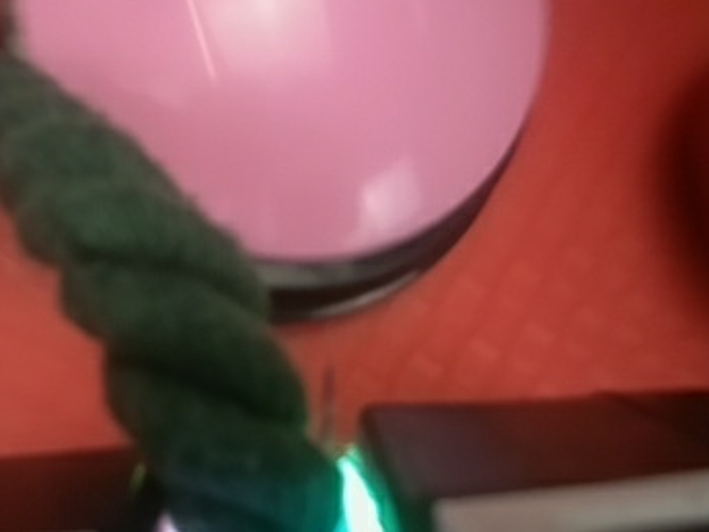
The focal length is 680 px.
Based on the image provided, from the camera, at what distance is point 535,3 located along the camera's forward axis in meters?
0.094

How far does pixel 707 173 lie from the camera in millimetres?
126

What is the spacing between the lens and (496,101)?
0.092 m

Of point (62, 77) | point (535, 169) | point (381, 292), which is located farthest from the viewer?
point (535, 169)

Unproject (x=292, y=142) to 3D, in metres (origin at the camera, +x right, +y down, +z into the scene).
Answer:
(-0.007, -0.015, 0.084)

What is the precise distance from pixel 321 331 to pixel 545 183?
5.2cm

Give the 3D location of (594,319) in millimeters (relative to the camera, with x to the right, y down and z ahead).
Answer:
(46, 10, 135)

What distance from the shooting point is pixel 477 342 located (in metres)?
0.127

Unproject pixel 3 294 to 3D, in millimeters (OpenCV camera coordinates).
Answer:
(-57, 5, 105)

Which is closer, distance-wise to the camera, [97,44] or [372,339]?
[97,44]

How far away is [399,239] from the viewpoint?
0.089 m

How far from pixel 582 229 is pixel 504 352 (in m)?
0.029

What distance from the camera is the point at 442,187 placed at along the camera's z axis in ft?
0.294

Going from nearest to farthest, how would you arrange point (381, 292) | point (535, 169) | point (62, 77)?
point (62, 77) → point (381, 292) → point (535, 169)

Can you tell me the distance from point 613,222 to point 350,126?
72 millimetres

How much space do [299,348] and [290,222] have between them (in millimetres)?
38

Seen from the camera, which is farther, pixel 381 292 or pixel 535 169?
pixel 535 169

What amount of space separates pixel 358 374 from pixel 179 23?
6.7cm

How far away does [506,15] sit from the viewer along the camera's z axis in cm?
9.3

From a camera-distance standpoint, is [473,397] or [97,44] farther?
[473,397]

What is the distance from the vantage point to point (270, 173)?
0.083 meters

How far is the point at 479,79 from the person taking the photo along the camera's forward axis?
3.59 inches
